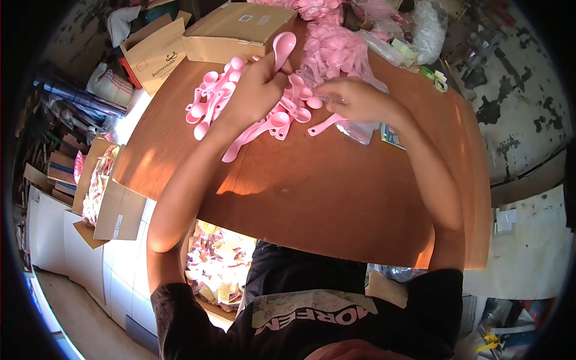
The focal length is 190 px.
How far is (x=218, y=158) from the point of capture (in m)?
0.225

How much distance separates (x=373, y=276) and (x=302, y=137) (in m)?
0.959

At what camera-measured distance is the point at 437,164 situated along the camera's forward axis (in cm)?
21.5

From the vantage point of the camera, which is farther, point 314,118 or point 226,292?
point 226,292

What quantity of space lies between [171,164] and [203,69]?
0.937 ft

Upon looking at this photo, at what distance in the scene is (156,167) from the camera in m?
0.306

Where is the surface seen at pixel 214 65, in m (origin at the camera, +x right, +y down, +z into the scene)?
(-0.220, -0.324, 0.392)

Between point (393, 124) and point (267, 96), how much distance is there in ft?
0.580

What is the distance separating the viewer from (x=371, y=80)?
43.1 centimetres

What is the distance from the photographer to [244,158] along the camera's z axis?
33.8cm

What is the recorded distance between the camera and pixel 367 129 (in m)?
0.378

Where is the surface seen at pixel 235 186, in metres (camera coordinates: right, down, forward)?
(-0.108, 0.003, 0.320)

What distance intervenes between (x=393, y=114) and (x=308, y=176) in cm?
18.4

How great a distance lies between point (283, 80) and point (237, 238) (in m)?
0.886

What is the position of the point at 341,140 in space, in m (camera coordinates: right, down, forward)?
(0.095, -0.095, 0.377)

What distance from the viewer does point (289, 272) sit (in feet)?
1.438

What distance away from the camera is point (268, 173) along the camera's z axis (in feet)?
1.096

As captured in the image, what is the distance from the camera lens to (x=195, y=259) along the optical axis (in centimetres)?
87.1

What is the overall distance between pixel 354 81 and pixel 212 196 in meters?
0.310
